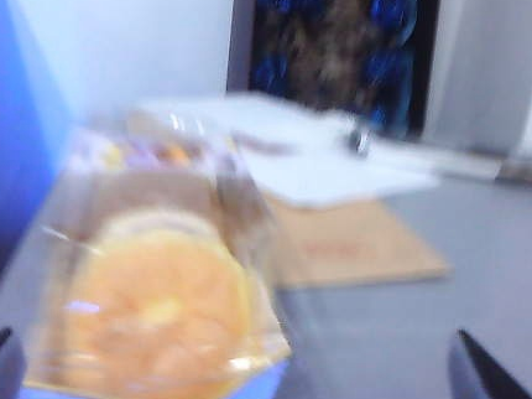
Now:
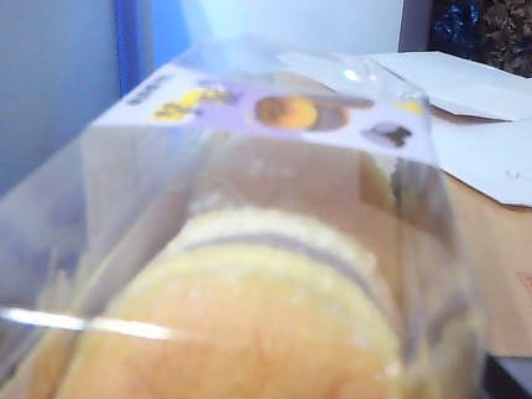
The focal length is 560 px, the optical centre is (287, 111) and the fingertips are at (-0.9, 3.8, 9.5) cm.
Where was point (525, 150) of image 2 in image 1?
[312, 170]
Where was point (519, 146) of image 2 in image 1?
[308, 167]
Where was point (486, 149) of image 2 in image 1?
[286, 170]
